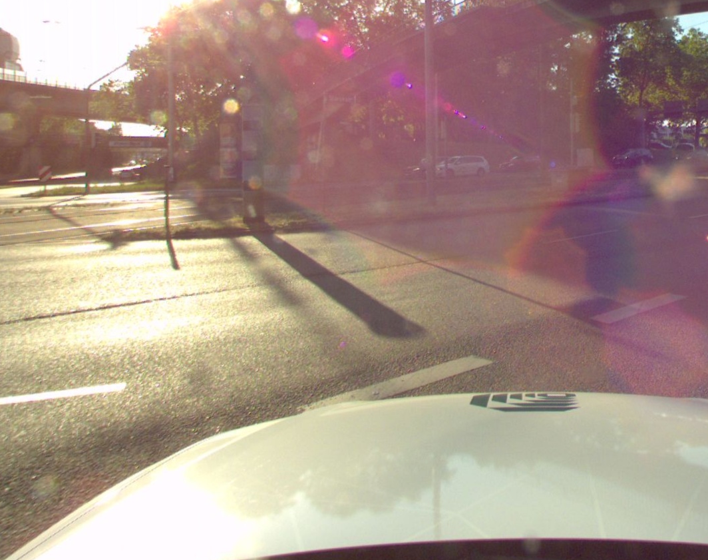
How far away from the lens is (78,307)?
742 cm

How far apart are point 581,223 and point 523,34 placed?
12.3 metres

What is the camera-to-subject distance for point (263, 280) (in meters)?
8.63

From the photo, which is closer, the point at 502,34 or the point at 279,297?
the point at 279,297

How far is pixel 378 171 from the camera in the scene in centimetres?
5391

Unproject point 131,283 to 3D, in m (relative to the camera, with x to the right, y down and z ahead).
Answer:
(-2.46, -0.02, 8.57)

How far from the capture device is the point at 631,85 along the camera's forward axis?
69184mm

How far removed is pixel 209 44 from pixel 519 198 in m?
44.1

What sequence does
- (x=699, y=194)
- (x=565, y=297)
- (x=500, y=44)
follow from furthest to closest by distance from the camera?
(x=500, y=44) > (x=699, y=194) > (x=565, y=297)

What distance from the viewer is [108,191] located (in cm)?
3724

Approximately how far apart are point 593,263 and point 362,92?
34.8m

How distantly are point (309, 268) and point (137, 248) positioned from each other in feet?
11.7

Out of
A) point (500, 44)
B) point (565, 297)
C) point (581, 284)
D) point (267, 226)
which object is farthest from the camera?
point (500, 44)

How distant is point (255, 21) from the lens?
183 ft

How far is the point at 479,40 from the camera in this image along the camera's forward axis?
25.4 m

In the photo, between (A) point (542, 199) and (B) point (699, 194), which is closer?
(A) point (542, 199)

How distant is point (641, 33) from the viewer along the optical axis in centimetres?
6769

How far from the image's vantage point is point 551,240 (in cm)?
1095

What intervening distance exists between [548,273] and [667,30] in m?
73.9

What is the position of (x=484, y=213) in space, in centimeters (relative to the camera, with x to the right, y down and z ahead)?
(319, -151, 1541)

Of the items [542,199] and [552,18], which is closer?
[542,199]

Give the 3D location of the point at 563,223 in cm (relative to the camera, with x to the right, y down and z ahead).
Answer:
(441, -107, 1309)

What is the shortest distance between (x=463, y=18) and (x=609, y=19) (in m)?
5.99
